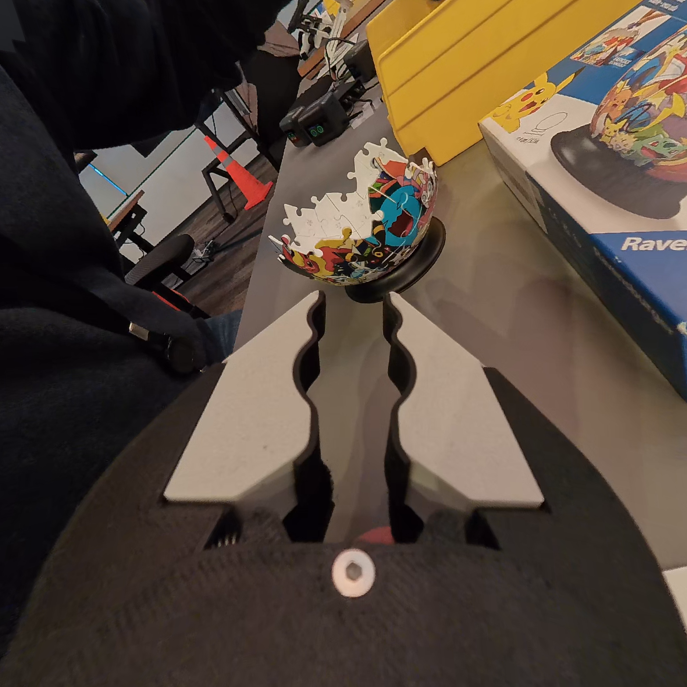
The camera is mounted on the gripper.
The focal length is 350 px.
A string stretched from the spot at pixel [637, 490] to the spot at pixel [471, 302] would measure 0.12 metres.
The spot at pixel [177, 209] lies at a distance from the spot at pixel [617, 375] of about 4.70 metres.
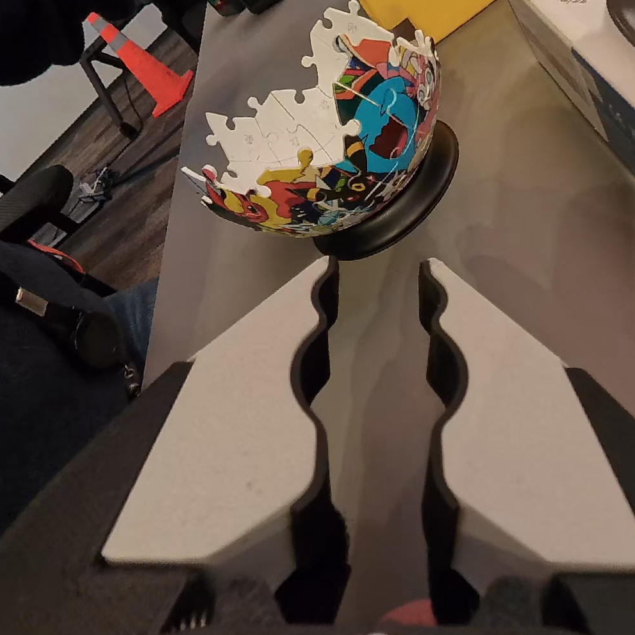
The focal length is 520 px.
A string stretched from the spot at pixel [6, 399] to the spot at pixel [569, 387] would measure 0.27 metres.
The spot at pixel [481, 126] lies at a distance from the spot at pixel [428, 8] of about 0.10 metres.
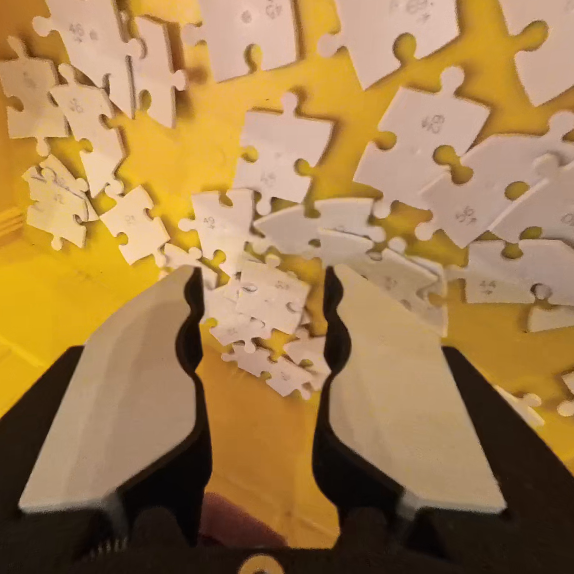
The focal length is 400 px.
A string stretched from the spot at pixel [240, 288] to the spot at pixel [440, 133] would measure 0.09 metres.
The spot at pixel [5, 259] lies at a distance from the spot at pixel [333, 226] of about 0.16 metres.
